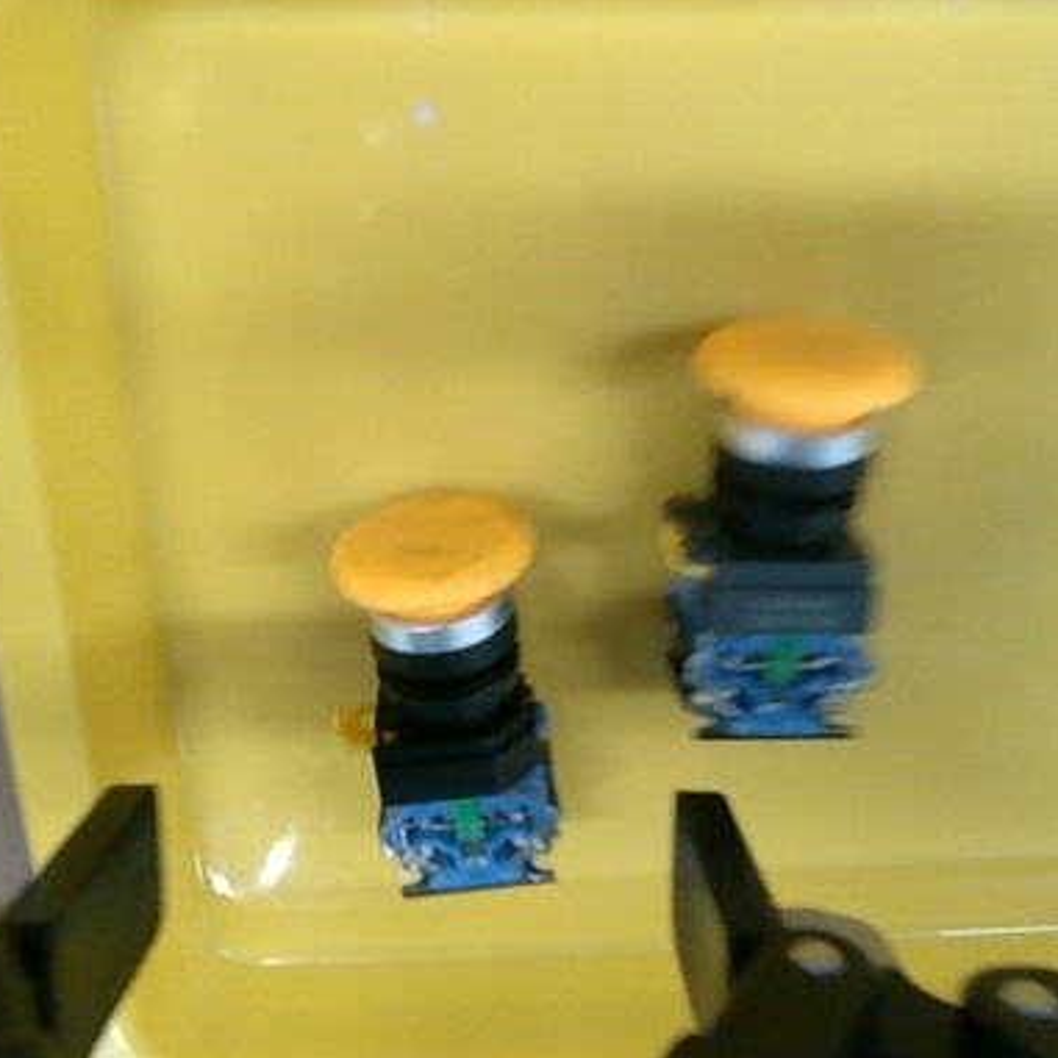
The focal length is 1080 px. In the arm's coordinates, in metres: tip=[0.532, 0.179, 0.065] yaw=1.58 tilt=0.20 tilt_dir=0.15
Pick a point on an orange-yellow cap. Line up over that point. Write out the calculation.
Orange-yellow cap: at (431, 556)
Going straight down, the gripper lands at: (432, 699)
Error right in the picture: about 0.001 m
Error up in the picture: about 0.027 m
Picture right, in the arm's axes = (cos(yaw), sin(yaw)) = (cos(1.58), sin(1.58)) = (-0.009, 1.000)
Picture up, in the arm's axes = (-sin(yaw), cos(yaw)) = (-1.000, -0.009)
Move = error right * picture right + error up * picture up = 0.001 * (-0.009, 1.000) + 0.027 * (-1.000, -0.009) = (-0.027, 0.001) m
Goal = tip + move = (0.532, 0.179) + (-0.027, 0.001) = (0.505, 0.180) m
Distance to move = sqrt((-0.027)^2 + 0.001^2) = 0.027 m
Already lined up (within 0.02 m)? 0.027 >= 0.02, so no
